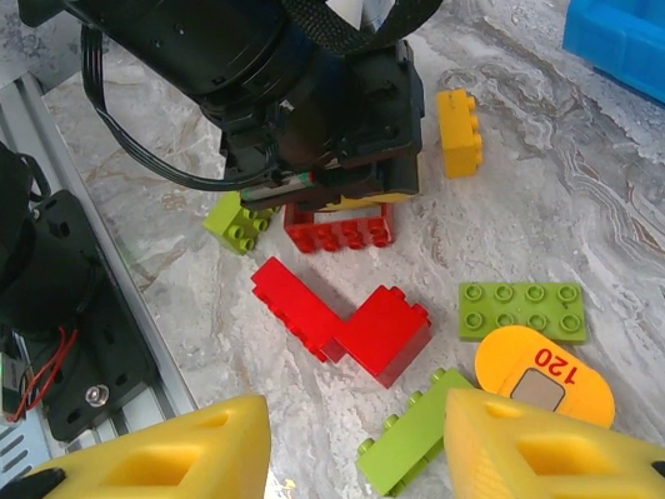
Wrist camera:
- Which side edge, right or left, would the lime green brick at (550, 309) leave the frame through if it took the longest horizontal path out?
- left
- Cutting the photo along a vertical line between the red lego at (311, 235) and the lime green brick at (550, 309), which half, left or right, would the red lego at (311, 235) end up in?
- left
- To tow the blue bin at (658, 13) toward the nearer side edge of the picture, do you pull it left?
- no
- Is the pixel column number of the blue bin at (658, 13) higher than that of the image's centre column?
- yes
